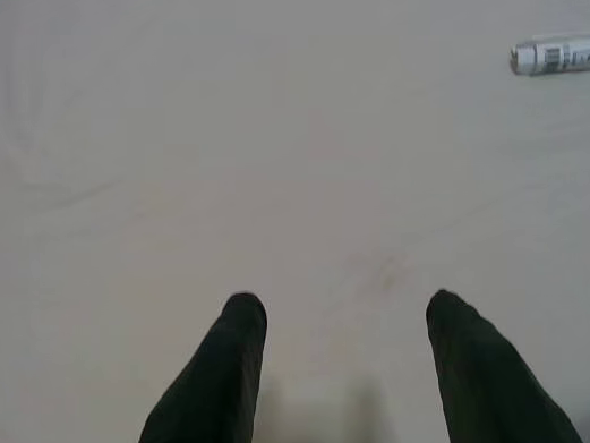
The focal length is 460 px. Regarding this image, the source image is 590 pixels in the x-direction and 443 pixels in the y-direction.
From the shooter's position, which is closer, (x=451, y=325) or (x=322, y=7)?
(x=451, y=325)

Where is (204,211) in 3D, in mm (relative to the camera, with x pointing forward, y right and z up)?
(326, -63, 7)

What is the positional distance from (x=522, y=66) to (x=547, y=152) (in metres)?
0.077

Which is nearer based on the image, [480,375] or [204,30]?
[480,375]

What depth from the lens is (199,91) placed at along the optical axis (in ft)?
1.304

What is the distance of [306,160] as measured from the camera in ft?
1.090

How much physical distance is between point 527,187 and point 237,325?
0.841 ft

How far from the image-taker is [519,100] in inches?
12.72

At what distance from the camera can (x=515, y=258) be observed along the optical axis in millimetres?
263

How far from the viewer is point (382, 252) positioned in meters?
0.281

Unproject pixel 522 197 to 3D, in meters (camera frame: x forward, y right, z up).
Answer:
(0.283, 0.143, 0.015)

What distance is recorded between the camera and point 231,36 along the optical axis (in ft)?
1.418

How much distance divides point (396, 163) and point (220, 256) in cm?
13.5

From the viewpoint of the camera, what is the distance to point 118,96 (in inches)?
16.38

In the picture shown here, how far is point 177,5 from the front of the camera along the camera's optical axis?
0.483 meters

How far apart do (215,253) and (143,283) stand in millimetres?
51

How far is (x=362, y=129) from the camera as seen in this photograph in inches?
13.30

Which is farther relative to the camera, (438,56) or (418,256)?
(438,56)

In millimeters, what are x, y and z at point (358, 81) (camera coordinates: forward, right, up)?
(366, 50, 112)

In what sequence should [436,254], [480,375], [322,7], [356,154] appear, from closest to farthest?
1. [480,375]
2. [436,254]
3. [356,154]
4. [322,7]

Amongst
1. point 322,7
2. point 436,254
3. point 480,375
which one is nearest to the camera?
point 480,375

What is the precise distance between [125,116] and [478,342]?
382 mm

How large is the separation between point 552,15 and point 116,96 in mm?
372
